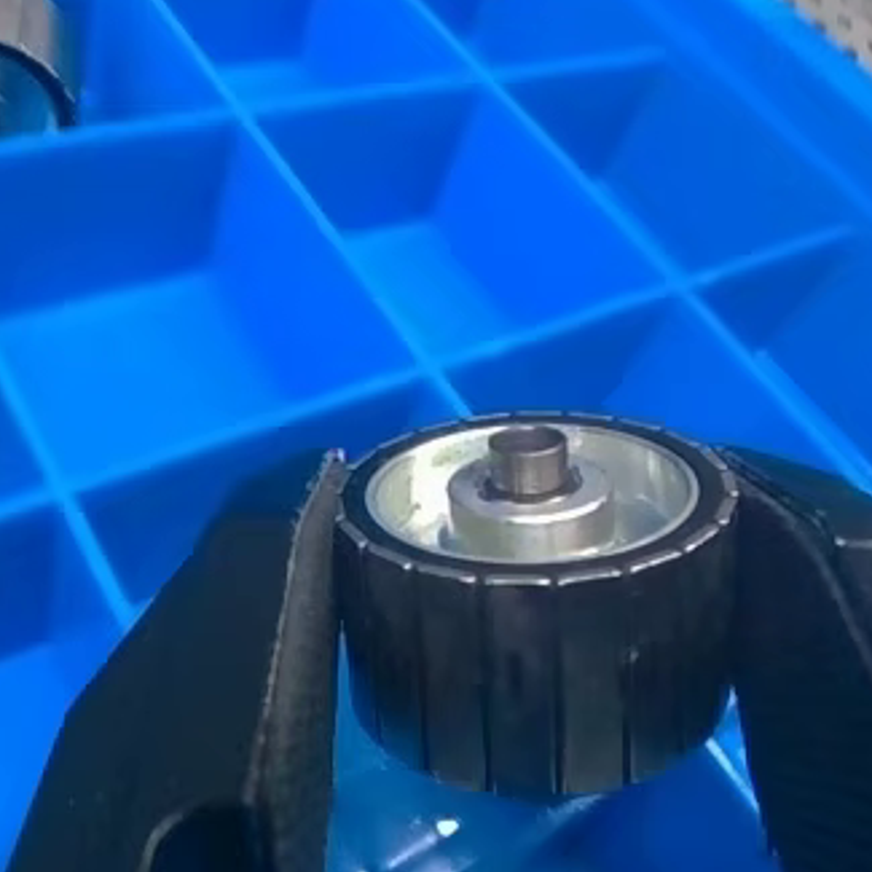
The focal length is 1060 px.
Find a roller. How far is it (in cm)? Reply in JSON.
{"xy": [532, 596], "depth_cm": 7.5}
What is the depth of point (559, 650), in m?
0.076
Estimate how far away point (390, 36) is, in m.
0.212
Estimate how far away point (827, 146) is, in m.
0.197
